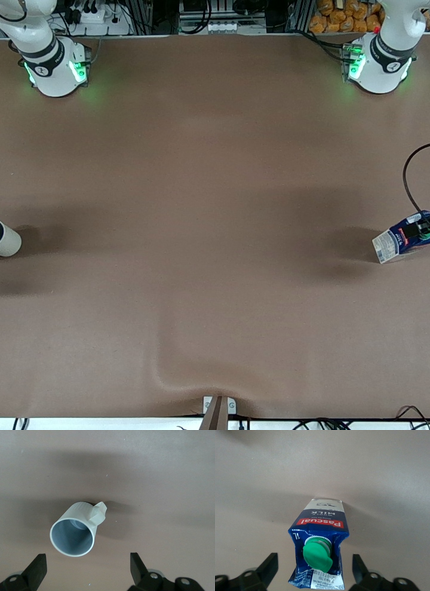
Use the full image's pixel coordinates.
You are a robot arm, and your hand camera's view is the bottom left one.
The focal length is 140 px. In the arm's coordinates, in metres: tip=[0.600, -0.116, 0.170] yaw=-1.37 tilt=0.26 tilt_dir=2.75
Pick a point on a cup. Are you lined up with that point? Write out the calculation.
Cup: at (77, 530)
Where the gripper would land: (100, 516)
Error right in the image: about -0.065 m
Error up in the image: about -0.069 m
Image right, in the arm's axes = (cos(yaw), sin(yaw)) = (cos(-1.37), sin(-1.37)) = (0.199, -0.980)
Image up, in the arm's axes = (-sin(yaw), cos(yaw)) = (0.980, 0.199)
Move = error right * image right + error up * image up = -0.065 * (0.199, -0.980) + (-0.069) * (0.980, 0.199) = (-0.081, 0.050) m
New position = tip + move = (0.600, -0.116) + (-0.081, 0.050) = (0.519, -0.066) m
Length of the move = sqrt((-0.081)^2 + 0.050^2) = 0.095 m
Lined up (within 0.02 m)? 0.095 >= 0.02, so no
